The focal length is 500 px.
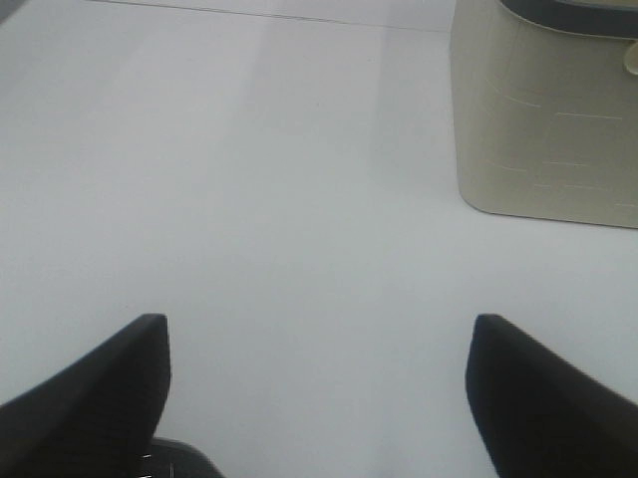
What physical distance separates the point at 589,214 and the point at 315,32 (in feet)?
1.346

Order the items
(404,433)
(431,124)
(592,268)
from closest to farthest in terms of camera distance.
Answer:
(404,433) < (592,268) < (431,124)

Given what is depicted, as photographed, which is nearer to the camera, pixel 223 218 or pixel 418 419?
pixel 418 419

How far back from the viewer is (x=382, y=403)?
0.353 m

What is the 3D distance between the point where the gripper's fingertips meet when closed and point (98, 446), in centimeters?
5.2

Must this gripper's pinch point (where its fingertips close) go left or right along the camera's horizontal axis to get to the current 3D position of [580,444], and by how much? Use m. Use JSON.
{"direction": "right", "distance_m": 0.040}

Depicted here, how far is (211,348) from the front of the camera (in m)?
0.378

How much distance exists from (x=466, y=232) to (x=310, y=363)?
187 mm

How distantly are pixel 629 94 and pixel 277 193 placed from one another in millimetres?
293

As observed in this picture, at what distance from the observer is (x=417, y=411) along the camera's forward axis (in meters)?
0.350

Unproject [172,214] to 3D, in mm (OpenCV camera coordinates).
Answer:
(-135, -7, 462)

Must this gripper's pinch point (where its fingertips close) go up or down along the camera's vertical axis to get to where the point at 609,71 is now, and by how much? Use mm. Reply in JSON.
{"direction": "up", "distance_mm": 130}

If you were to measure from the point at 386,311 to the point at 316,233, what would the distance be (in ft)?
0.318

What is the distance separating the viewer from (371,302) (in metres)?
0.404

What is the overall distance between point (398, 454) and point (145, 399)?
10.65 inches

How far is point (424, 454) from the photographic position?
0.332m

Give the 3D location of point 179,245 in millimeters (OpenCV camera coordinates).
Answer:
(-123, 21, 439)

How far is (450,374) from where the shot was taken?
366 mm

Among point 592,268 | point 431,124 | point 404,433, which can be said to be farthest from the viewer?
point 431,124

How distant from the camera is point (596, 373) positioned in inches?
14.49

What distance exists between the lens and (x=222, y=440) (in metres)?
0.336

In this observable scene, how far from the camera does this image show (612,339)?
385mm

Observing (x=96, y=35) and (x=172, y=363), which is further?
(x=96, y=35)

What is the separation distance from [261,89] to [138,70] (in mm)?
155

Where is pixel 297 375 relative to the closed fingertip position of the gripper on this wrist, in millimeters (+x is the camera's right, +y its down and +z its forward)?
(-16, 81, 245)

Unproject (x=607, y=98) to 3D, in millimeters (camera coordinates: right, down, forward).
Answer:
(200, -86, 349)
